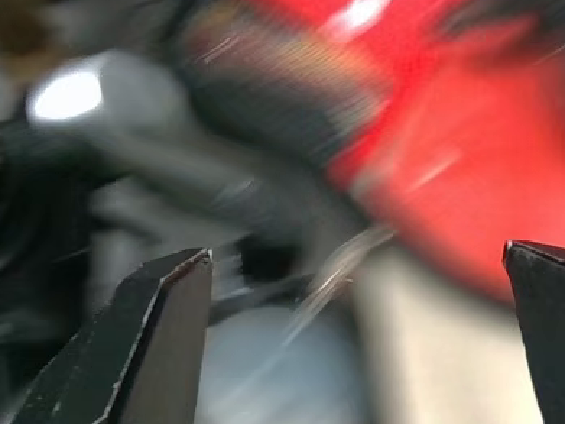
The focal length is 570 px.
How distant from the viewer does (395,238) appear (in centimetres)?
24.1

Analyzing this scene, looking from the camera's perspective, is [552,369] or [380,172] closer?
[552,369]

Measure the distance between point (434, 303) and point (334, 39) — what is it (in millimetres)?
132

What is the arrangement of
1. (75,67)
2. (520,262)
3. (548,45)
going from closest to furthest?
(520,262) → (548,45) → (75,67)

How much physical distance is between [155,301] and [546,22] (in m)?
0.223

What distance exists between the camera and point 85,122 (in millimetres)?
401

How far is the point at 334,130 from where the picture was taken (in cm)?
25.3

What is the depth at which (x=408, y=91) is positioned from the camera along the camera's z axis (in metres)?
0.255

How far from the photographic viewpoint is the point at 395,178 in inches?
9.47

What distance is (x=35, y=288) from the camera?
327mm

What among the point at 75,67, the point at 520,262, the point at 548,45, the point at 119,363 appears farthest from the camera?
the point at 75,67

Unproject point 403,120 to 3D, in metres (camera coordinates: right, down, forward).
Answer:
(0.053, -0.040, 0.250)

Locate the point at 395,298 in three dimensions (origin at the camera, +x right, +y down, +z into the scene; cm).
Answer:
(4.7, 3.6, 23.9)

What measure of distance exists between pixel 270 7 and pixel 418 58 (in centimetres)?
8.0

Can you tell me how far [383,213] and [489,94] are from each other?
0.238ft

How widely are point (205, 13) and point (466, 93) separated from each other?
137 millimetres

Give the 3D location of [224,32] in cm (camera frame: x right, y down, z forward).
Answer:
(-2.9, -9.0, 28.6)

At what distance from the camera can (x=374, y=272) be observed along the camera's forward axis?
0.248 meters

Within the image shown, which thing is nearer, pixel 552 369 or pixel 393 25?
pixel 552 369

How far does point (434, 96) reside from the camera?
0.253m

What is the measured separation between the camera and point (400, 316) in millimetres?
235

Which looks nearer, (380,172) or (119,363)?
(119,363)
